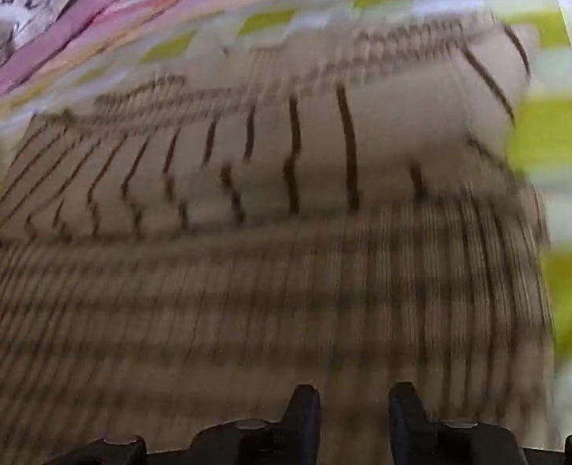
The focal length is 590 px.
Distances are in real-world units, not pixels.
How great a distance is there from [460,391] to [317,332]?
6.3 cm

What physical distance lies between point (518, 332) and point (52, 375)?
211mm

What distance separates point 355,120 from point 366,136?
1.3 cm

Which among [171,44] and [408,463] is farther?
[171,44]

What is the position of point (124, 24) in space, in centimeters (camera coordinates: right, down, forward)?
(-23.5, -29.5, 79.0)

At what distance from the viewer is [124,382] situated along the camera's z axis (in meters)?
0.25

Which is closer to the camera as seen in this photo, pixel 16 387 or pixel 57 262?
pixel 16 387

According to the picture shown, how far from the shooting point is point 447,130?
10.74 inches

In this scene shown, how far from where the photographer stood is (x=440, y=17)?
0.38 meters

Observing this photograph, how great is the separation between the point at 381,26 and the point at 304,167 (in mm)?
163

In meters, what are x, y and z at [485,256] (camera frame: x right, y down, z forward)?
(0.076, 0.009, 0.220)

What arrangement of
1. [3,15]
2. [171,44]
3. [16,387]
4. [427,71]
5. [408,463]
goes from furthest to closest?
[3,15], [171,44], [427,71], [16,387], [408,463]

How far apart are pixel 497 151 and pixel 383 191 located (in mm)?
55

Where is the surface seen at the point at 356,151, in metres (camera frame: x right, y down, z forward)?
(0.034, -0.040, 0.286)

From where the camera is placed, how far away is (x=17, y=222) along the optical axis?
375mm

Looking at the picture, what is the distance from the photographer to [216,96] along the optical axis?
1.333 feet

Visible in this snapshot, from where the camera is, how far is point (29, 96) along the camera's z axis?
655mm

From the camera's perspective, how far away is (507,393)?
178 millimetres

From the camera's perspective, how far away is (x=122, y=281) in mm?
297

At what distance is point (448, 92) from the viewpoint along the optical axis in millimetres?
290

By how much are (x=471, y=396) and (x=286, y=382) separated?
0.07m

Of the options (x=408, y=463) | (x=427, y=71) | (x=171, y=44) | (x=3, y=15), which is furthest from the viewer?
(x=3, y=15)

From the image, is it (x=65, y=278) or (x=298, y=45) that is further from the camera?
(x=298, y=45)
